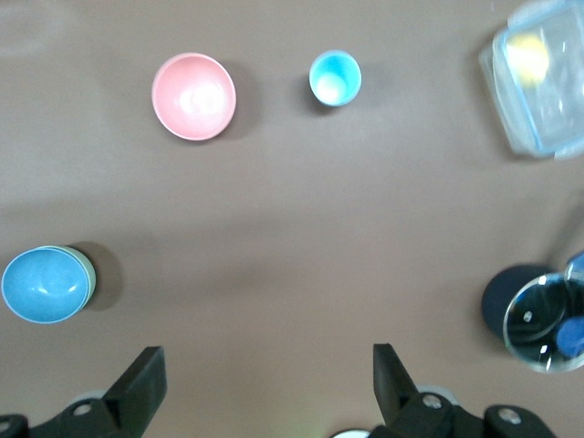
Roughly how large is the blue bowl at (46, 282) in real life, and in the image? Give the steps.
Real size ≈ 13.8 cm
Opposite edges: (28, 251), (63, 319)
Size in the image = sqrt((63 - 28)^2 + (319 - 251)^2) = 76 px
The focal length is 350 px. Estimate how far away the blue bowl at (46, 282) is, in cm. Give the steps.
Depth = focal length * real size / size in the image = 350 * 13.8 / 76 = 63.6 cm
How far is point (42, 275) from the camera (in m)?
0.65
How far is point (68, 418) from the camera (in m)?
0.10
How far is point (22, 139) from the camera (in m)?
0.64
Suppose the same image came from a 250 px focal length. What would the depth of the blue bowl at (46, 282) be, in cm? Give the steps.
Depth = focal length * real size / size in the image = 250 * 13.8 / 76 = 45.4 cm
